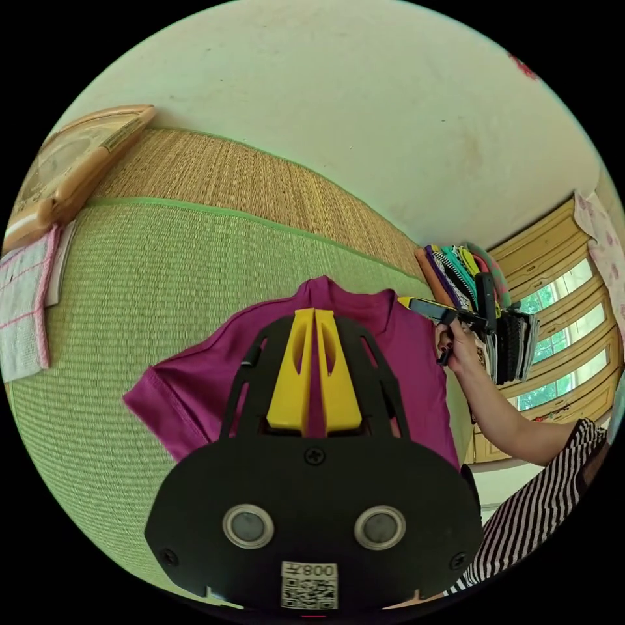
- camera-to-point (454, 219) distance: 29.8 inches
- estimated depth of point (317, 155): 17.0 inches
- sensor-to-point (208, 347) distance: 6.6 inches
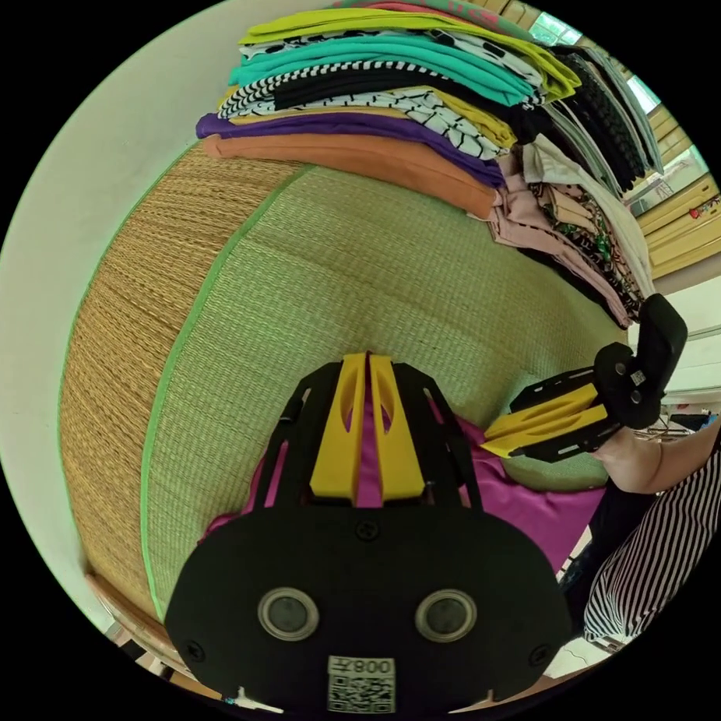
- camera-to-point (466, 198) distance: 8.9 inches
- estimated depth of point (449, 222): 10.4 inches
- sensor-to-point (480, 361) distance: 9.7 inches
